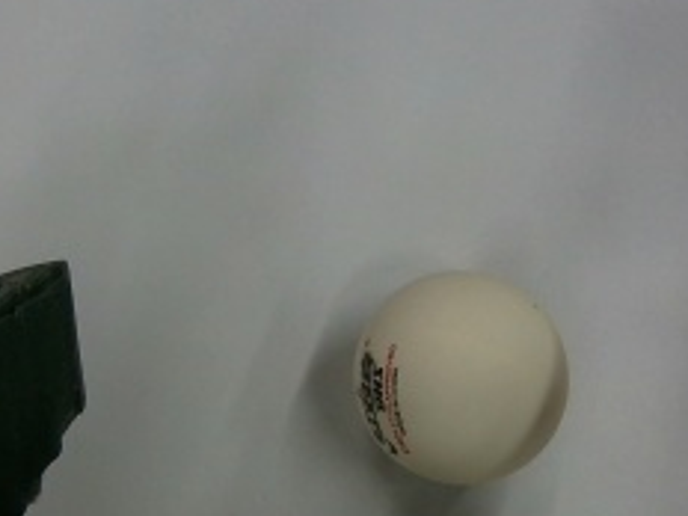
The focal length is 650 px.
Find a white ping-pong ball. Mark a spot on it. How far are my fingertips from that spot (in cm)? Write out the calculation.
Where the fingertips would meet: at (390, 307), depth ~ 11.4 cm
White ping-pong ball: at (464, 372), depth ~ 10.6 cm
Forward = object depth - fingertip depth = 10.6 - 11.4 = -0.8 cm
Right of the fingertips ~ 1.2 cm
Down from the fingertips ~ 1.0 cm
Distance = sqrt(forward**2 + right**2 + down**2) = sqrt((-0.8)**2 + 1.2**2 + 1.0**2) = 1.8 cm
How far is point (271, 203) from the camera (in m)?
0.156
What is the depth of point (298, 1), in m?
0.178
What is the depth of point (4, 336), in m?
0.072
